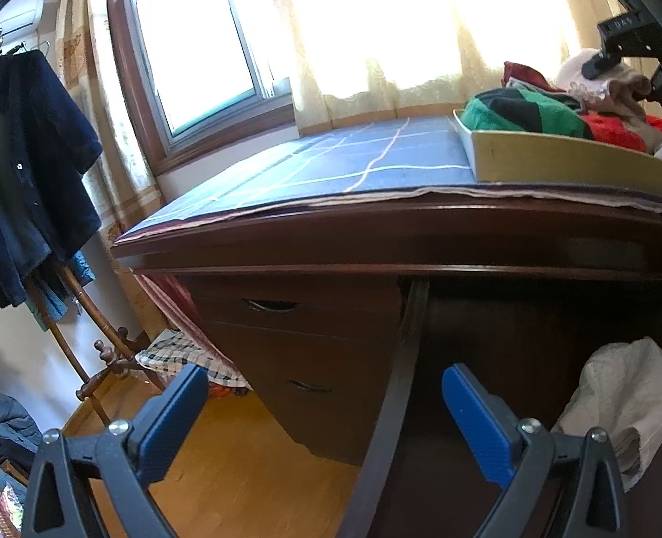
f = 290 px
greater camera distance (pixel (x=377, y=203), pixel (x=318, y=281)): Pixel (x=318, y=281)
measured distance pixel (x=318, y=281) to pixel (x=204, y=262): 11 cm
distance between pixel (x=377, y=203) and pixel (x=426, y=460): 17 cm
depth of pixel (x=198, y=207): 25 cm
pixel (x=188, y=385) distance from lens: 9 cm
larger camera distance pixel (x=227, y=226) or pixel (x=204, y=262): Pixel (x=204, y=262)
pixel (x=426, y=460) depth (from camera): 15 cm
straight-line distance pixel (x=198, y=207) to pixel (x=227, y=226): 8 cm
